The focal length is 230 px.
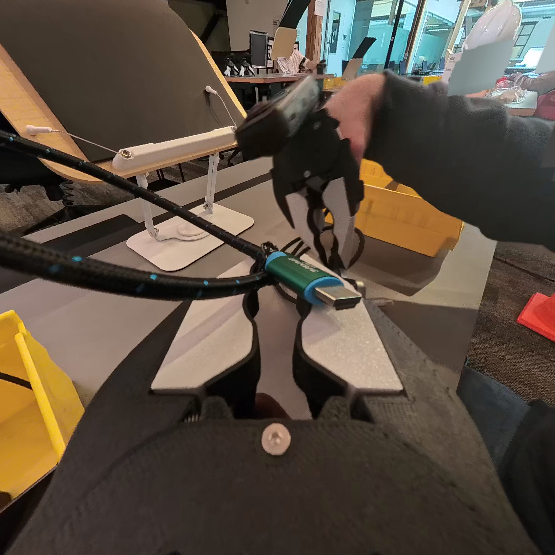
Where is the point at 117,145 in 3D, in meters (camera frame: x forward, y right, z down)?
(0.304, -0.208, -0.172)

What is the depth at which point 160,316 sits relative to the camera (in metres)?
0.33

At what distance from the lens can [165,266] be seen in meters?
0.41

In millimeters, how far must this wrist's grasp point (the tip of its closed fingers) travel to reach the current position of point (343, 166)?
145

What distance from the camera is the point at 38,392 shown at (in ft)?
0.50

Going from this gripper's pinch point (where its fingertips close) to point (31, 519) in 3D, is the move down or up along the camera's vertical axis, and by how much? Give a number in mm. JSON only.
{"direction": "down", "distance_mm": 54}

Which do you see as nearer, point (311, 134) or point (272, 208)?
point (311, 134)

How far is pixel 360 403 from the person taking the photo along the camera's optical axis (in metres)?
0.06

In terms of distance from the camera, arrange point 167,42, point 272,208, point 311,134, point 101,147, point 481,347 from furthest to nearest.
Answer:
point 481,347 > point 272,208 > point 167,42 > point 101,147 > point 311,134

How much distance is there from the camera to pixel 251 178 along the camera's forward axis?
72.5 cm

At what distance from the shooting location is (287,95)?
0.573 ft

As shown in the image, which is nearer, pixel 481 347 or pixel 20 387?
pixel 20 387

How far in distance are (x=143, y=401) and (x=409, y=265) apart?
0.44 metres

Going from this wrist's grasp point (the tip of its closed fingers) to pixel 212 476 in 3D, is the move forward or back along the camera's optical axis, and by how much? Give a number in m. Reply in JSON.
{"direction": "back", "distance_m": 0.099}

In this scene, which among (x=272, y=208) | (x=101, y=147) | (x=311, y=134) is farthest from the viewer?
(x=272, y=208)

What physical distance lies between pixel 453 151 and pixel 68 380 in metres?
0.48

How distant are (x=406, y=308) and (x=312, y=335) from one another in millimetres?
311

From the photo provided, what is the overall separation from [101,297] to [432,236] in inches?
21.40

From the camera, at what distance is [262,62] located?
2.90m

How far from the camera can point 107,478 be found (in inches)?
1.72

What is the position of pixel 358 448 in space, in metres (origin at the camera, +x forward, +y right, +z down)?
(0.047, 0.016, 0.035)

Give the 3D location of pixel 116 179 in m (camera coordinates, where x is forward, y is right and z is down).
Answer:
(0.133, -0.092, -0.056)

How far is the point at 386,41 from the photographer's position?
15.622 feet

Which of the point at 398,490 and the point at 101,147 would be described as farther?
the point at 101,147

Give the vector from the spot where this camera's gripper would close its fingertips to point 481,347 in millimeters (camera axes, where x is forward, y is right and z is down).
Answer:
(908, 921, 328)

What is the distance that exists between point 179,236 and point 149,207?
3.22 inches

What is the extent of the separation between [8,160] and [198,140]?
69.77 inches
